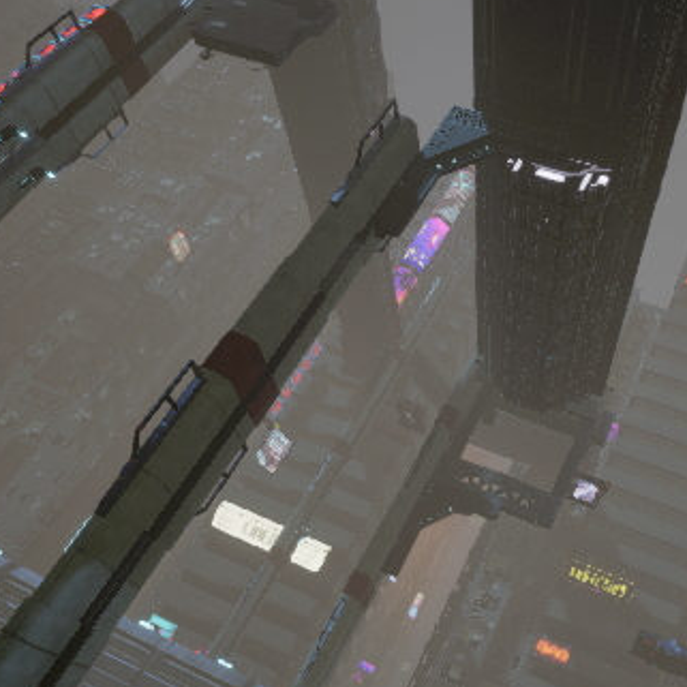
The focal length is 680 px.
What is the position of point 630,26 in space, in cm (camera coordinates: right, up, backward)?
(679, 731, -1656)

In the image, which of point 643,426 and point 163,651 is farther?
point 643,426

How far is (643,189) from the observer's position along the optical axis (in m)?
20.1

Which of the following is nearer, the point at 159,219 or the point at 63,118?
the point at 63,118

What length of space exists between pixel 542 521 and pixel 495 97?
1762 centimetres

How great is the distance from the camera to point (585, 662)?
43091 millimetres

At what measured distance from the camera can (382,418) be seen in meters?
61.0

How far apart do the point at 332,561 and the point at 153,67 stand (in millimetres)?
39564

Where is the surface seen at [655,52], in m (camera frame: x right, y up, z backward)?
(7.47, 6.82, -16.57)

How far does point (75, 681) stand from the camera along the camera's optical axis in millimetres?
13651

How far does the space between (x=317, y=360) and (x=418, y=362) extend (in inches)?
506

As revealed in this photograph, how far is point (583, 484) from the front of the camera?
99.1ft

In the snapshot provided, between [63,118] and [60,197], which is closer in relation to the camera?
[63,118]

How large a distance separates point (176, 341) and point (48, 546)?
22999 millimetres

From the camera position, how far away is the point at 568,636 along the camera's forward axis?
4472 cm

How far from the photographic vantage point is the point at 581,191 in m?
19.2

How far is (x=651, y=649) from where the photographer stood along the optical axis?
101ft

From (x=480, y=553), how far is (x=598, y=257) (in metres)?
36.5

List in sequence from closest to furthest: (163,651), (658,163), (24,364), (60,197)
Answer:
1. (658,163)
2. (163,651)
3. (24,364)
4. (60,197)

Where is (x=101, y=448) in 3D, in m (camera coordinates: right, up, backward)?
(-22.15, -10.41, -68.83)

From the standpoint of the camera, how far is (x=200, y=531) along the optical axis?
188 ft

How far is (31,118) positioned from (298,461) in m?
40.8

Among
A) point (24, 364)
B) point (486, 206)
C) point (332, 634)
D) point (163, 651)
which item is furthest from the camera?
point (24, 364)
